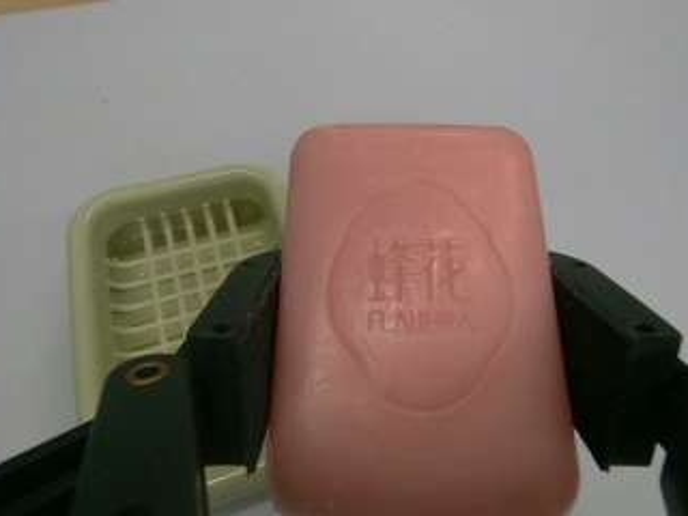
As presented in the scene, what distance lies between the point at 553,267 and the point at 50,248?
8.22 inches

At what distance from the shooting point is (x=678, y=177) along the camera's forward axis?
0.834 feet

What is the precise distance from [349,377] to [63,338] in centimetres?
16.2

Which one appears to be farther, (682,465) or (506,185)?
(506,185)

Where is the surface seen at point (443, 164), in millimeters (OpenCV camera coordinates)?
(19, -18, 87)

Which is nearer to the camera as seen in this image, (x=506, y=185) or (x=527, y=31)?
(x=506, y=185)

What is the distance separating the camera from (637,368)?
0.066 metres

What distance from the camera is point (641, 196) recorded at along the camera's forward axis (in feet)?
0.805

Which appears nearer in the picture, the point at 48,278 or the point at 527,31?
the point at 48,278

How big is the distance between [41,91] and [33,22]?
0.061m

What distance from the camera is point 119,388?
63 mm

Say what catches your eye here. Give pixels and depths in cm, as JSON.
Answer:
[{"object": "soap dish", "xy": [170, 269], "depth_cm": 19.0}, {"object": "pink soap", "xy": [422, 323], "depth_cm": 7.6}]

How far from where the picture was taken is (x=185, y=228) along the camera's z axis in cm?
20.0

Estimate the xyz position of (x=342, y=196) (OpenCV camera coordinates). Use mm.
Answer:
(0, -11, 85)

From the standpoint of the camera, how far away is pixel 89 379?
0.151 m

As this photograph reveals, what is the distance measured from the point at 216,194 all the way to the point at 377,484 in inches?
6.07

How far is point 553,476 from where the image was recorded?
0.070 meters

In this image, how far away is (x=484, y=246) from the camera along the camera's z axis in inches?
3.20
